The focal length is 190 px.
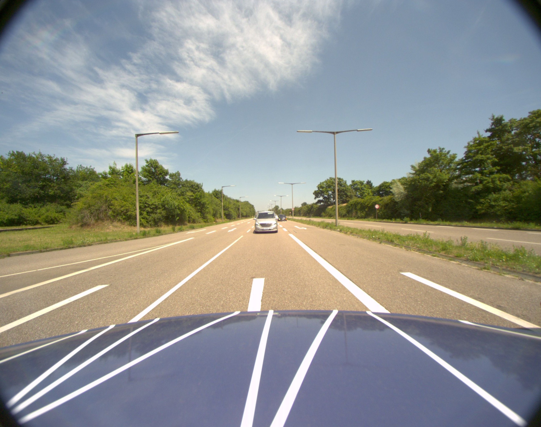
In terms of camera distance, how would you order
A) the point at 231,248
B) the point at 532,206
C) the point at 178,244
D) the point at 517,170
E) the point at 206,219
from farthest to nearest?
the point at 206,219 > the point at 517,170 > the point at 532,206 > the point at 178,244 > the point at 231,248

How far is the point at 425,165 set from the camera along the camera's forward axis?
2226cm

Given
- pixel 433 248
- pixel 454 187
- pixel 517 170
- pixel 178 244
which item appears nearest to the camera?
pixel 433 248

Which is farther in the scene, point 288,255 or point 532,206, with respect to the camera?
point 532,206

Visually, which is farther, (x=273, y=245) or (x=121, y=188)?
(x=121, y=188)

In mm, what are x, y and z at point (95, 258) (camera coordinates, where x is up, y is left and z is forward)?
(-1903, 7915, 8521)

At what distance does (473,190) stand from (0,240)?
39986mm

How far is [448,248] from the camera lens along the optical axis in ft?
22.7

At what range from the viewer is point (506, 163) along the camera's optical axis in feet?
58.7

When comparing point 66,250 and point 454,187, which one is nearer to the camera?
point 66,250

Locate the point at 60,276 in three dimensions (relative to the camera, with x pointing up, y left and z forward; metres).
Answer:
(-1.87, 6.43, 5.79)

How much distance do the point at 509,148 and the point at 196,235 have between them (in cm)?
2974

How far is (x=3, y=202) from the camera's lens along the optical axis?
2787cm

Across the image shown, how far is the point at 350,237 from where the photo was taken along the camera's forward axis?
40.0 feet

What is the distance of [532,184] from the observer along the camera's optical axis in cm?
1611

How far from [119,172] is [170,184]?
22.7 ft

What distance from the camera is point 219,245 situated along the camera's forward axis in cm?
1103

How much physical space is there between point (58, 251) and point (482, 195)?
3250 centimetres

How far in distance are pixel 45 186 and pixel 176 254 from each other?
49595 millimetres

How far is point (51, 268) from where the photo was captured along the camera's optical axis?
6898mm

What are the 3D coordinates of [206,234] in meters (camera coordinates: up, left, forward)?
(-1.74, 6.01, 17.58)

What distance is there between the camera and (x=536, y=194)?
14970mm

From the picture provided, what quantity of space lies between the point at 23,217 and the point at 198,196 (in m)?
24.5
